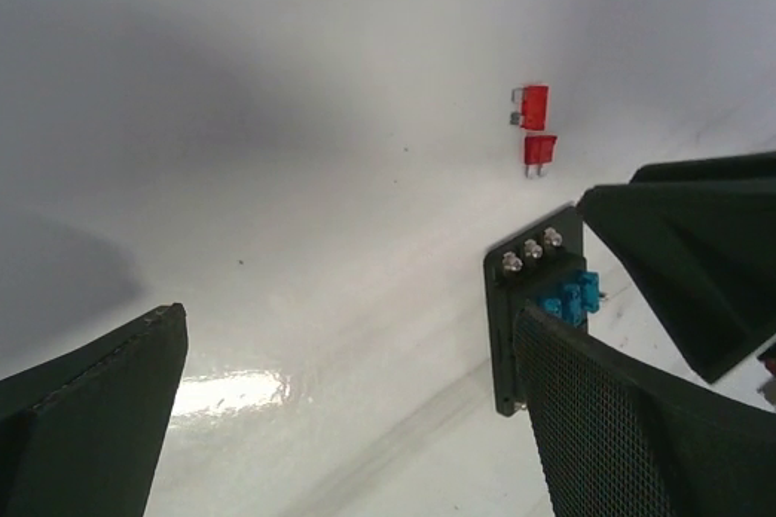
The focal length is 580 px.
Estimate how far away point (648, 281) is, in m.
0.207
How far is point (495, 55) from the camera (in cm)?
22.7
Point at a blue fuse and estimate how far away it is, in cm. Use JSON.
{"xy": [589, 280], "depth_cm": 25.5}
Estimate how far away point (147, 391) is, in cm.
12.9
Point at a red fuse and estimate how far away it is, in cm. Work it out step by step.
Position in the image: (538, 146)
Edge pixels: (540, 135), (540, 176)
Size in the image = 176 − 135 = 41 px
Physical size ≈ 1.9 cm
Depth = focal length × physical size ÷ size in the image = 580 × 1.9 ÷ 41 = 26.9 cm
